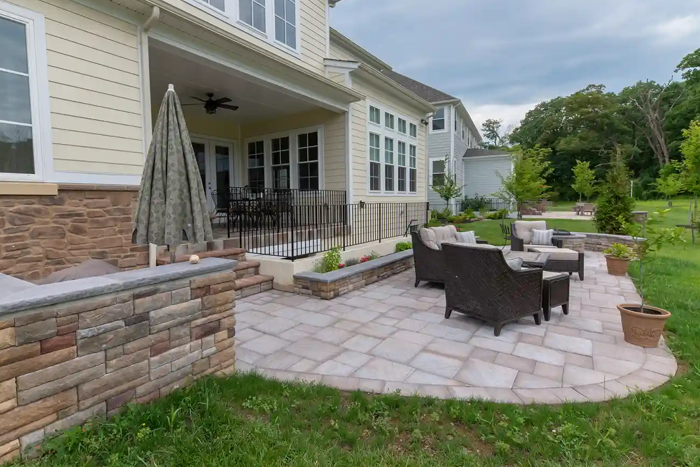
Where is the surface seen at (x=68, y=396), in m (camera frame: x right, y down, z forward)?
(-1.66, 0.95, 2.03)

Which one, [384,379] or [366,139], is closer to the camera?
[384,379]

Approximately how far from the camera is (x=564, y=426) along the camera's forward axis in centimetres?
254

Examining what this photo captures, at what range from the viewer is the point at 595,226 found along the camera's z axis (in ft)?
38.9

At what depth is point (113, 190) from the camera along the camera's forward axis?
15.3ft

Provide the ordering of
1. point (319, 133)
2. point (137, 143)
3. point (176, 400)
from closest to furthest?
point (176, 400) < point (137, 143) < point (319, 133)

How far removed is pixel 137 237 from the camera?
304 cm

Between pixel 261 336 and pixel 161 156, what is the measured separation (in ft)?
7.22

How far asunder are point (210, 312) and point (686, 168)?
47.0 feet

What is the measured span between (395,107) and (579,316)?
8182mm

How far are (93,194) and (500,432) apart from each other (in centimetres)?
506

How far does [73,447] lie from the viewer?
1.99 m

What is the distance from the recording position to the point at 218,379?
2.90m

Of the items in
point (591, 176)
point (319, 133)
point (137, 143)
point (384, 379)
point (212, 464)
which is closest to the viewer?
point (212, 464)

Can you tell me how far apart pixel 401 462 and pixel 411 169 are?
11203 mm

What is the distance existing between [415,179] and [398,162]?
1356 mm

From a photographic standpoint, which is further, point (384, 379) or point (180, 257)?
point (180, 257)

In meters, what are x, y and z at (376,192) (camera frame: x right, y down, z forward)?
(0.68, -1.21, 10.61)

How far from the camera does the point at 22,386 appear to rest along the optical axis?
183 cm

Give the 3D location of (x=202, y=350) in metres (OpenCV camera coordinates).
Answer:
(-1.18, 0.92, 2.84)

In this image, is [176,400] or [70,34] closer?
[176,400]

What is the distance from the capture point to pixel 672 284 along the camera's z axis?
6.42m

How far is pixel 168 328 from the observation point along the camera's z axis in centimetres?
256
